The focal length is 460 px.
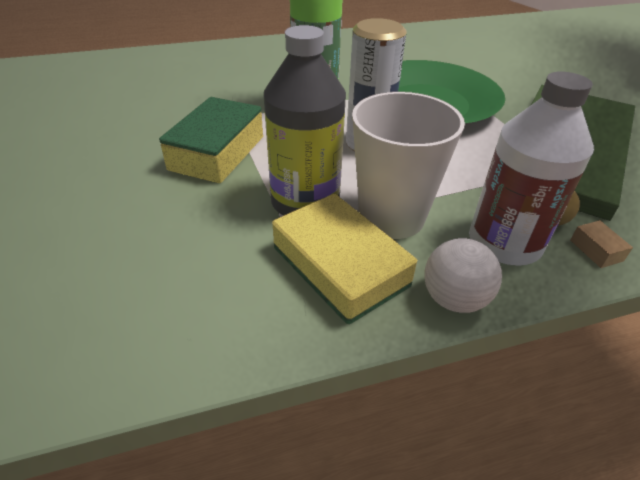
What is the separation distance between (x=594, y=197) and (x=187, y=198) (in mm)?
399

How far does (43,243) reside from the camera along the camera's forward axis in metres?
0.413

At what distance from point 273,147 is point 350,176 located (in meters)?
0.121

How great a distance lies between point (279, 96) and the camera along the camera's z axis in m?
0.368

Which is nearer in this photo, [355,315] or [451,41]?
[355,315]

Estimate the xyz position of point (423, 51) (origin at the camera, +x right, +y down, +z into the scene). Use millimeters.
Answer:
(171, -312, 762)

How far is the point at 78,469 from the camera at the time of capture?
103.6 centimetres

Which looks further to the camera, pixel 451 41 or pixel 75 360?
pixel 451 41

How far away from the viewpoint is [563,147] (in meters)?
0.329

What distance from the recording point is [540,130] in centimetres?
33.2

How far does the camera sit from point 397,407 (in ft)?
3.795

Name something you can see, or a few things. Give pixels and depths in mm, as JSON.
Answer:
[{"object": "cup", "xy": [402, 168], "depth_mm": 359}, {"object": "bottle", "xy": [534, 172], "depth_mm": 341}]

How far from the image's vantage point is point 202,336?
1.125ft

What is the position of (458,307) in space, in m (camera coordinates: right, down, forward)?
(0.102, 0.050, 0.339)

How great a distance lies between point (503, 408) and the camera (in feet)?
3.804

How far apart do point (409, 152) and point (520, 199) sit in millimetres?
96

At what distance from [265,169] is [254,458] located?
2.655 feet

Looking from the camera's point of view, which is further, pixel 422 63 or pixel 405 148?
pixel 422 63
